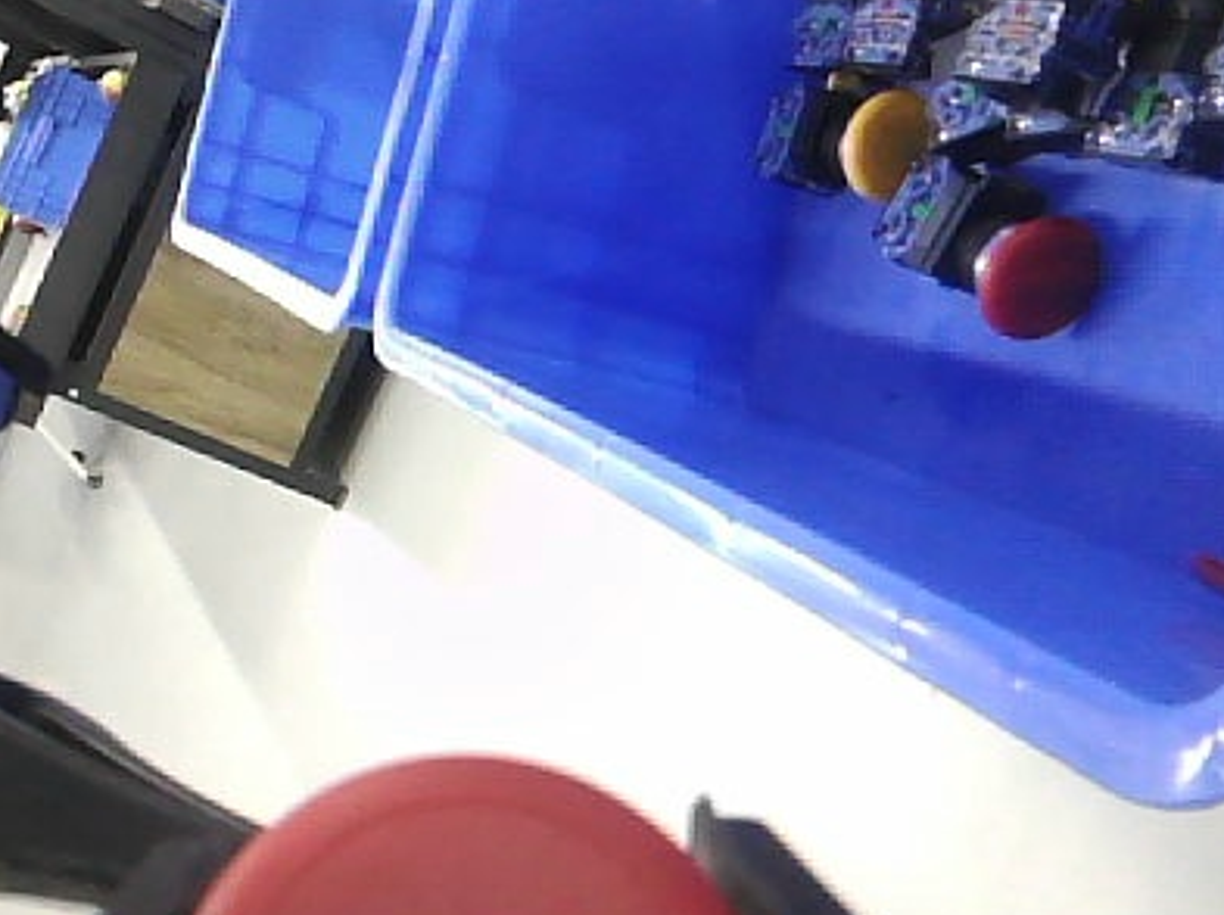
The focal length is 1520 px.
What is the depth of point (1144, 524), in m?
0.414
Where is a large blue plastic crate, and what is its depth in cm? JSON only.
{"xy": [696, 328], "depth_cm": 60.4}
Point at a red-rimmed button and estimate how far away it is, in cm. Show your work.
Pixel: (1041, 272)
Edges: (1040, 219), (1040, 337)
Size in pixels = 337 − 219 = 118 px
Actual size ≈ 3.5 cm
Distance = focal length × actual size / size in pixels = 1520 × 3.5 / 118 = 45.1 cm
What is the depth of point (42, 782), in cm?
15.5
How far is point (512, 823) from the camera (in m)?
0.096
